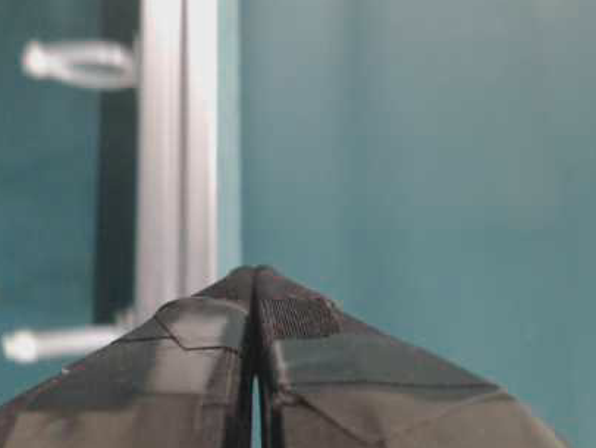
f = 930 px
- Locate a rail with one point. Answer 'null' if you can't see it.
= [178, 93]
